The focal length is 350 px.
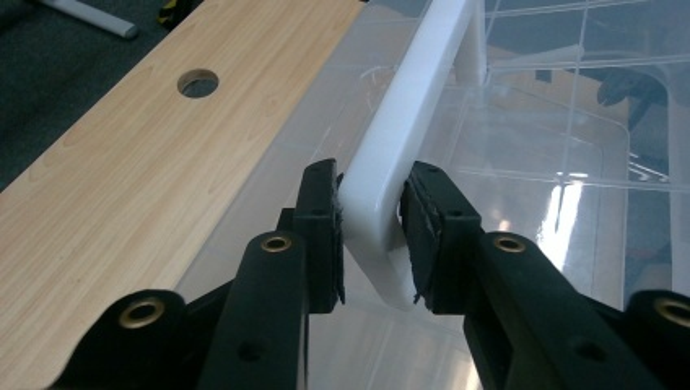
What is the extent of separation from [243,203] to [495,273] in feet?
1.059

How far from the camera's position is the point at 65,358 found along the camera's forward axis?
28.7cm

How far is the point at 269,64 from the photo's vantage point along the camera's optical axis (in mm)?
459

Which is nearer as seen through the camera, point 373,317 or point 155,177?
point 373,317

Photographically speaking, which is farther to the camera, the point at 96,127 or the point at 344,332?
the point at 96,127

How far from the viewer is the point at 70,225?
338 millimetres

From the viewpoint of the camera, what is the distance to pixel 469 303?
82 millimetres

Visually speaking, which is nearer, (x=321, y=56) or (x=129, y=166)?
(x=129, y=166)

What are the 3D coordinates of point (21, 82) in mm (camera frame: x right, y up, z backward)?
(-1130, 396, -1228)

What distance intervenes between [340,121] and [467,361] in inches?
11.11

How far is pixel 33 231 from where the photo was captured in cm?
33.3

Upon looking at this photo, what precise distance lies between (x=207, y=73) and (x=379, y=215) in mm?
424

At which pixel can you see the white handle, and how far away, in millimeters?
[407,104], 118 millimeters

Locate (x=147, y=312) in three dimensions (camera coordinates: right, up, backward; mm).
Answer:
(-35, -21, -62)

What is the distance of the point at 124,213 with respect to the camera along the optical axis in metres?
0.347

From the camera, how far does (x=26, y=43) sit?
1.307 metres

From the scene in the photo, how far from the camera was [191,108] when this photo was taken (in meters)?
0.415

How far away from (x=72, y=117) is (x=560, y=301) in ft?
4.928
